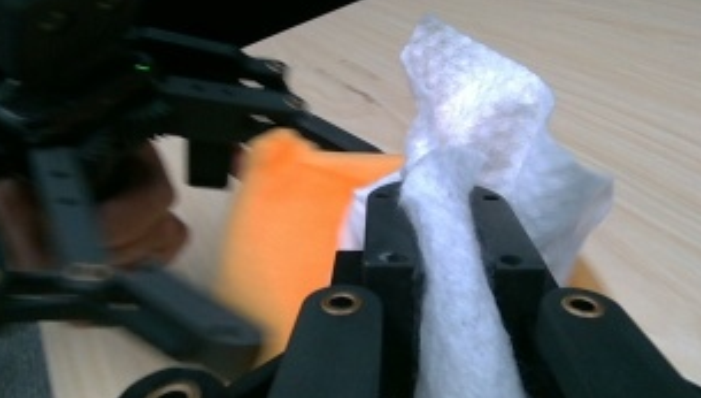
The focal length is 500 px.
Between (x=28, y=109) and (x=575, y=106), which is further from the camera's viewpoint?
(x=575, y=106)

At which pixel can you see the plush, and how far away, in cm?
(286,222), 13.4 cm

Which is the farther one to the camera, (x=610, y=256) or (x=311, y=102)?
(x=311, y=102)

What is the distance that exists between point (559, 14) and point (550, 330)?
1.536 feet

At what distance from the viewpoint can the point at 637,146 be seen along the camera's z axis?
30.0 cm

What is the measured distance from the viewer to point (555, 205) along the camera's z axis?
0.389ft

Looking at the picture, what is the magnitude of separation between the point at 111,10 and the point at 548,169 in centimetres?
14.0

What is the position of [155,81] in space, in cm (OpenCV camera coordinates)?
(-6.7, -4.1, 17.6)

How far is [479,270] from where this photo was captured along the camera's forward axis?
8.1 cm

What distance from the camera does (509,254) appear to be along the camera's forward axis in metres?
0.081

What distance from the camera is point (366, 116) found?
0.382 metres

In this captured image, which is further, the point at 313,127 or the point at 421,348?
the point at 313,127

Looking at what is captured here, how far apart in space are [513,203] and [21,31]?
0.452 feet

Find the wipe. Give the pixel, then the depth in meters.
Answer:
[476, 118], 0.128 meters

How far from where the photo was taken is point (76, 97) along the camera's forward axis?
0.160 metres

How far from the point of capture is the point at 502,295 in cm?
7.8

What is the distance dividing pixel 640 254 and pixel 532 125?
156 millimetres

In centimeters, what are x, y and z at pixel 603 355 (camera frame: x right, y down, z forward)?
(3.0, 1.9, 5.8)

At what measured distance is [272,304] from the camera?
115mm
